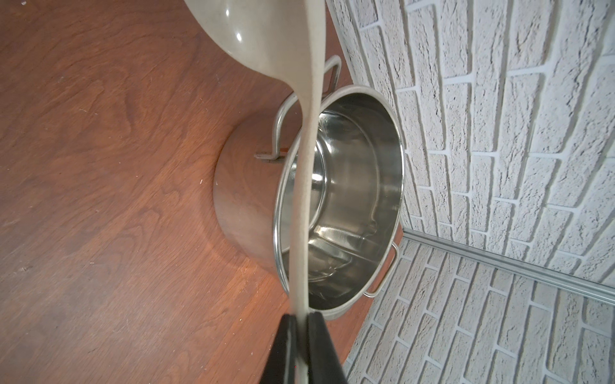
(1) Quick one: depth of pixel x=413, y=29, in inches? Answer in JSON.
Solution: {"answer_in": 14.9}
(2) Report the depth value at pixel x=482, y=336. Use inches. Answer in JSON.
Solution: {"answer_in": 24.2}
(3) Please compute the straight-line distance between pixel x=482, y=336 and pixel x=440, y=370. Use inches. Answer in JSON.
Solution: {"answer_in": 5.9}
(4) how far is pixel x=454, y=249 from pixel x=521, y=193 in real life
Use inches. Answer in JSON.
Solution: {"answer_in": 12.8}
